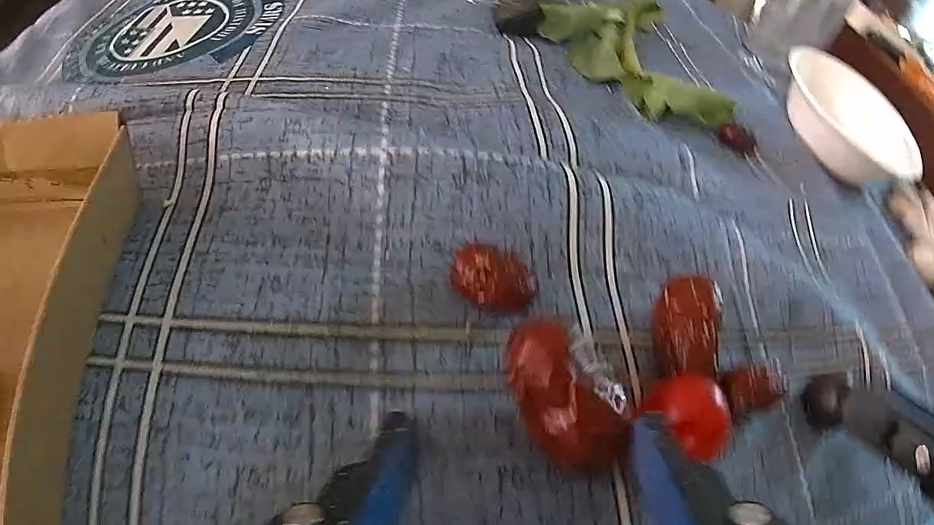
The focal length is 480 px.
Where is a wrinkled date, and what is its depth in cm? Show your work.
Pixel: (487, 274)
Opposite edges: (451, 263), (535, 293)
Apparent size = sqrt((535 - 451)**2 + (293 - 263)**2) = 89 px
True size ~ 2.9 cm
Distance = focal length * true size / apparent size = 480 * 2.9 / 89 = 15.6 cm
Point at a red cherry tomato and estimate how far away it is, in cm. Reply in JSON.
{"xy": [692, 406], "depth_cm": 12.6}
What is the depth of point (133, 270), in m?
0.120
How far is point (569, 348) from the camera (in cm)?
13.1
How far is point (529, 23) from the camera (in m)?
0.273
